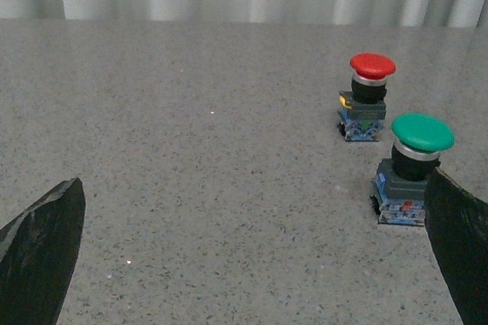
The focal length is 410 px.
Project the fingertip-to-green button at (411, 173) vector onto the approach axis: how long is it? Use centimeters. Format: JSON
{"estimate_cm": 13}
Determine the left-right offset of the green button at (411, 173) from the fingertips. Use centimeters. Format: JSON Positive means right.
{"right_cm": 12}
